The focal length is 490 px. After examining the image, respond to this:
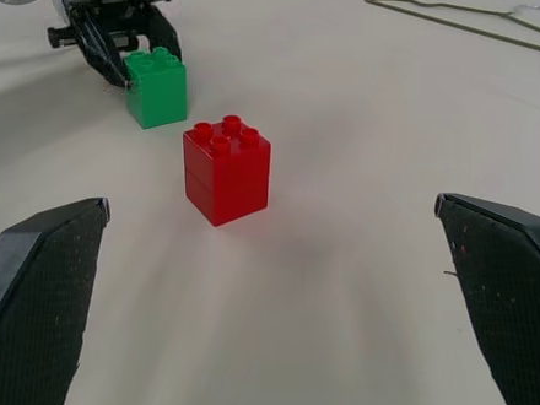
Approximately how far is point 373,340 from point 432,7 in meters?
0.530

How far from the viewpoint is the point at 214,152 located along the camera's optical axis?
0.214 metres

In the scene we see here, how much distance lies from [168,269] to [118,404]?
2.45 inches

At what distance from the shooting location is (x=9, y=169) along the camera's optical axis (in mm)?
262

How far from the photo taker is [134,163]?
0.273m

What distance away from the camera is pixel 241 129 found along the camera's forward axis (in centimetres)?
23.5

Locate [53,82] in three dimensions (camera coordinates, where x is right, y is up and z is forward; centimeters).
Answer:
(-16.4, 9.1, 35.5)

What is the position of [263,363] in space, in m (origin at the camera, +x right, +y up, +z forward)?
(-0.003, -0.056, 0.171)

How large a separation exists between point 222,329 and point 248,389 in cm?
2.7

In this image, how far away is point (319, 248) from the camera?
22.2 cm

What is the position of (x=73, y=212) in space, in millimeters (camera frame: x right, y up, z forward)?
(-35, -2, 85)

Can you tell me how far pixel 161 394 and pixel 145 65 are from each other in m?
0.197

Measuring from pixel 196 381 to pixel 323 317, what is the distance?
0.175ft

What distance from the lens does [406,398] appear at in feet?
0.533

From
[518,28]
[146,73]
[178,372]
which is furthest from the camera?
[518,28]

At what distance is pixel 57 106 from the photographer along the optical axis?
325 mm

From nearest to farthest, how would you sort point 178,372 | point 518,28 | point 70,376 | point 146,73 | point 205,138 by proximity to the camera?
point 70,376, point 178,372, point 205,138, point 146,73, point 518,28

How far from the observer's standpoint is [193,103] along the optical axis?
33.8 cm

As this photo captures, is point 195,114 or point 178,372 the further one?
point 195,114

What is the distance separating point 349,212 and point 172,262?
9.1 cm

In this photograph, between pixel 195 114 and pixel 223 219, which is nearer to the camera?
pixel 223 219

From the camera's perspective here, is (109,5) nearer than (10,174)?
No

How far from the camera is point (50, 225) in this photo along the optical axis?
0.252 ft
